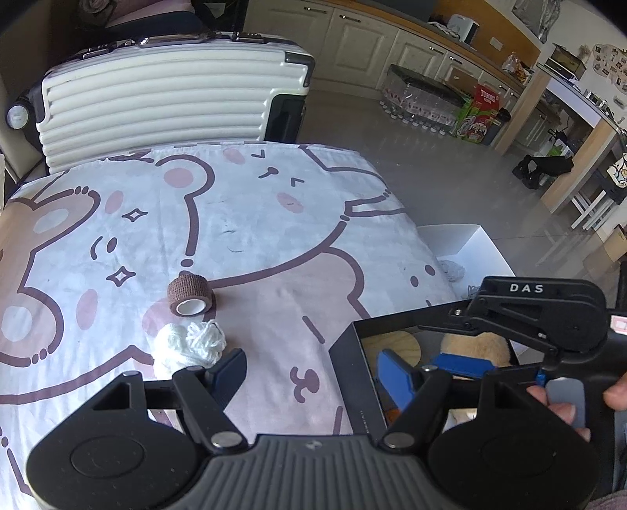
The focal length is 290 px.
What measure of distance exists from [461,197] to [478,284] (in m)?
0.458

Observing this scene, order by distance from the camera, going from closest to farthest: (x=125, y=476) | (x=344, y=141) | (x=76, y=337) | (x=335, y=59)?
(x=125, y=476) → (x=76, y=337) → (x=344, y=141) → (x=335, y=59)

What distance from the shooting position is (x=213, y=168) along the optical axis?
418mm

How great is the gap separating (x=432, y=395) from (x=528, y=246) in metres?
1.200

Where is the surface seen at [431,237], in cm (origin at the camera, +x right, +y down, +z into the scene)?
(26.2, -10.9, 60.4)

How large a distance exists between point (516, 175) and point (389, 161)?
1093 mm

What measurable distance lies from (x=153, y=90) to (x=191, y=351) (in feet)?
1.299

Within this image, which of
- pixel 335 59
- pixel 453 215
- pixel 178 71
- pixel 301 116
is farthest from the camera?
pixel 335 59

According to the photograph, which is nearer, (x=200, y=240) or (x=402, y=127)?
(x=200, y=240)

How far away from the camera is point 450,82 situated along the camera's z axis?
4.082 feet

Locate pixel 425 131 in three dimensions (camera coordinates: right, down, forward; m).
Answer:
(0.577, -0.793, 1.268)

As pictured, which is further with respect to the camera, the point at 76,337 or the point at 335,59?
the point at 335,59

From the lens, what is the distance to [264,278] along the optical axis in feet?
1.089

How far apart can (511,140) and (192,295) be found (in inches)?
82.18

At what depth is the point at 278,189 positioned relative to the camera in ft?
1.402

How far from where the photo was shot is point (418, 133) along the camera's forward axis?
4.002 feet

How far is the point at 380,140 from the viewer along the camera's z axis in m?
1.034

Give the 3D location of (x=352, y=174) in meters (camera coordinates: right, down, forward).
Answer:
(0.073, -0.203, 0.500)

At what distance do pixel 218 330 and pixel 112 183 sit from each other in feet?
1.047

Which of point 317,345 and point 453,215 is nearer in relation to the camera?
point 317,345

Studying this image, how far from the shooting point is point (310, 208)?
0.417 metres

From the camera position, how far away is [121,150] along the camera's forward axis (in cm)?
38.5

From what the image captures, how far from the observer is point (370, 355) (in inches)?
11.19
